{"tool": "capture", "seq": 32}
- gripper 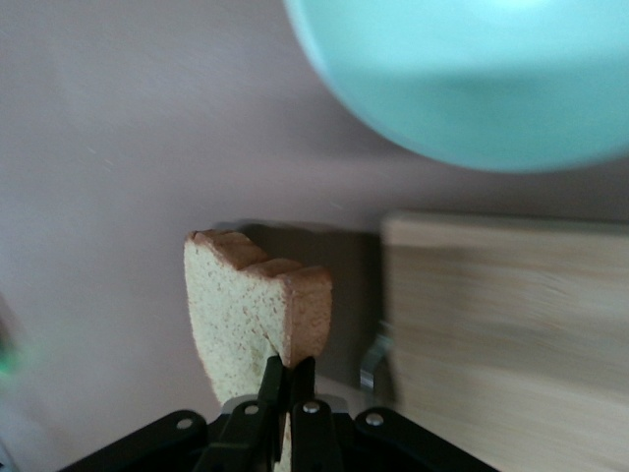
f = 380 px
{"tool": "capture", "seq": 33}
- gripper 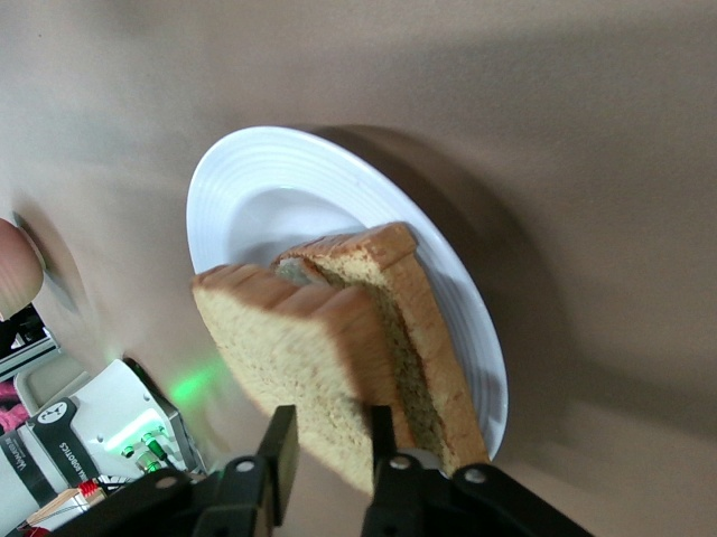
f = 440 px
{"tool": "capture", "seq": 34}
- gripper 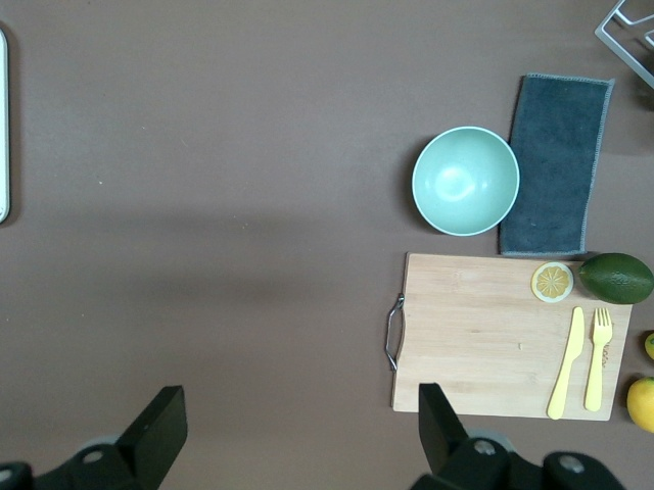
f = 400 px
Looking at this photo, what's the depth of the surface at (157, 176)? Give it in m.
0.526 metres
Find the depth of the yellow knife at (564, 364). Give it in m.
0.568 metres
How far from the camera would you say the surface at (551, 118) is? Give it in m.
0.518 metres
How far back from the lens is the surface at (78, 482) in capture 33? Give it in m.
0.599 metres
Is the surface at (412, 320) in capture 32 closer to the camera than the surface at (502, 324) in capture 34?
yes
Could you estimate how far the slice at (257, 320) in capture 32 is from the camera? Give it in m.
0.162 metres
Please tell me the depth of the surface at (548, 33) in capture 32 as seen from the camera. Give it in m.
0.121 metres
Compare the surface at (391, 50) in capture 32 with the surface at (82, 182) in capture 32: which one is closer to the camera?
the surface at (391, 50) in capture 32
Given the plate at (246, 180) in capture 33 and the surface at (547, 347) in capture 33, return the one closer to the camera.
the surface at (547, 347) in capture 33
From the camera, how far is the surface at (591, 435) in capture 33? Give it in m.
0.197 metres
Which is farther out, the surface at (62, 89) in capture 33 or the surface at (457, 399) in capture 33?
the surface at (62, 89) in capture 33
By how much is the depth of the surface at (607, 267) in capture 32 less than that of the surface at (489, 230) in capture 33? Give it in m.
0.042 metres
